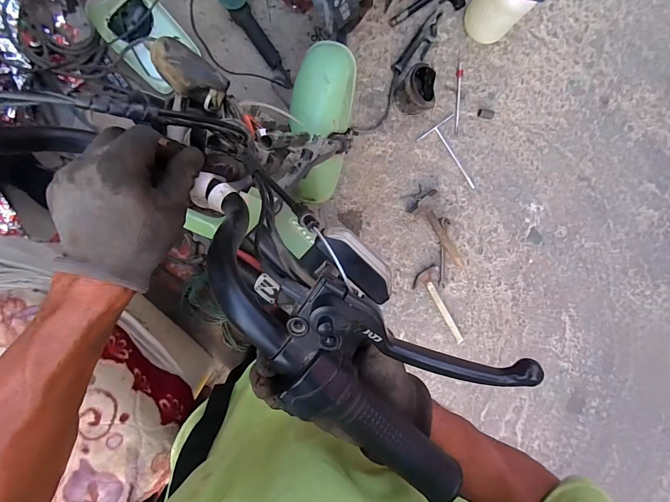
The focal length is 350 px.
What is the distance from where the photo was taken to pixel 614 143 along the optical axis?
1.429 meters

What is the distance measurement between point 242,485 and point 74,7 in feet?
5.354

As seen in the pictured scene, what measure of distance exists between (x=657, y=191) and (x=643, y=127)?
276mm

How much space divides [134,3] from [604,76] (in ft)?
5.858

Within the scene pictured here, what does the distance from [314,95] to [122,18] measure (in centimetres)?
82.3

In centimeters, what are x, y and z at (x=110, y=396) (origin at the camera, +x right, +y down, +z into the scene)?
(-37.6, 24.3, 57.8)

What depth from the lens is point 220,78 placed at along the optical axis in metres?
0.430

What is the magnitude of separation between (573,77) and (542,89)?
0.144m

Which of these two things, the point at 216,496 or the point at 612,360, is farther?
the point at 612,360

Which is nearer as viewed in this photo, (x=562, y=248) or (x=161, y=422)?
(x=161, y=422)

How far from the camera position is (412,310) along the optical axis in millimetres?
1368

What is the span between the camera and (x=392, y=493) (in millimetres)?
266

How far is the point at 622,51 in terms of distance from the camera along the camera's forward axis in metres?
1.441

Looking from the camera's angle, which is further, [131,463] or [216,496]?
[131,463]

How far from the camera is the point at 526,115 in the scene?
1.391 m

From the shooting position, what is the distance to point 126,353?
25.15 inches

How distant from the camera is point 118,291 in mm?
256

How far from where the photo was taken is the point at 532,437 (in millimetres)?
1467

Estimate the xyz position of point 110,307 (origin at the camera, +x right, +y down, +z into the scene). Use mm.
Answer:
(-166, 42, 255)

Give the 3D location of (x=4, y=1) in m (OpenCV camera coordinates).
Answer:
(-1.060, -0.799, 1.108)

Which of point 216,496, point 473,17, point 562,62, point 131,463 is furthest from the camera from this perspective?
point 562,62

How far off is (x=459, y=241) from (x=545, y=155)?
50.1 centimetres

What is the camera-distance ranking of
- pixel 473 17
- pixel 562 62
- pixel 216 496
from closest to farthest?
pixel 216 496, pixel 473 17, pixel 562 62
